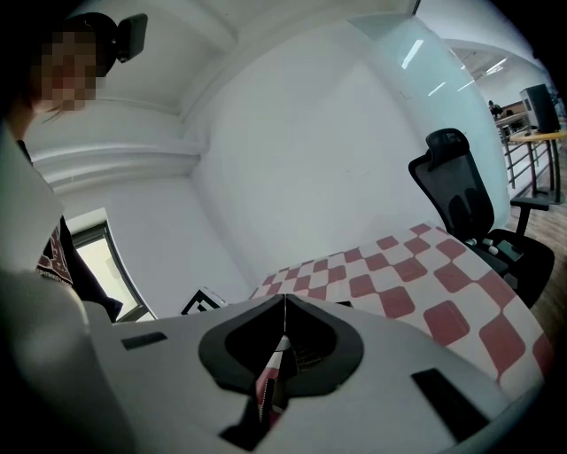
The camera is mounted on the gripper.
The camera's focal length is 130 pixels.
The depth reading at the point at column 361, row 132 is 31.1 inches.
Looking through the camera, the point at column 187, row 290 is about 40.3 inches away.
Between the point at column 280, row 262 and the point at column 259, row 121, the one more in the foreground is the point at column 259, row 121.
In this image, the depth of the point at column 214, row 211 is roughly 57.7 inches.
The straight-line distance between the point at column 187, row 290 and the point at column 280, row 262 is 37.6 inches.
